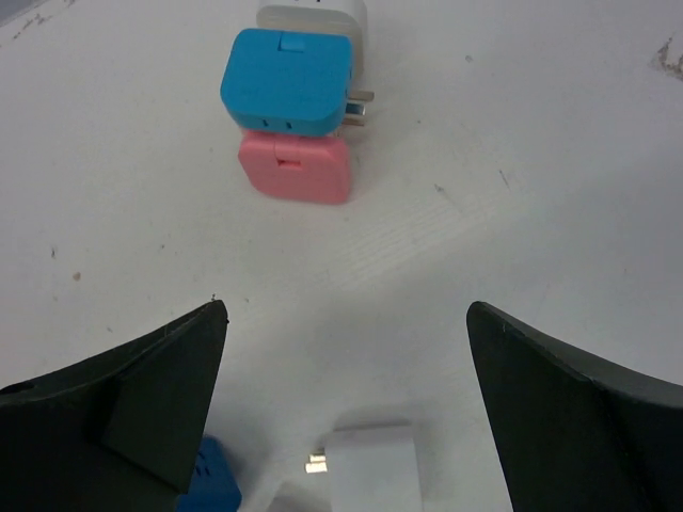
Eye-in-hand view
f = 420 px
Operator: Of the blue plug block at [215, 491] and the white adapter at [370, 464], how many sit further right in the photo than the white adapter: one or none?
Robot: none
Operator: Using pixel coordinates with the origin at the top-left corner, does the blue plug block at [215, 491] have a larger x value than the white adapter?
Robot: no
Operator: Turn the image upside down: which of the pink socket block at [295, 168] or the blue plug block at [215, 491] would now appear lower?
Robot: the pink socket block
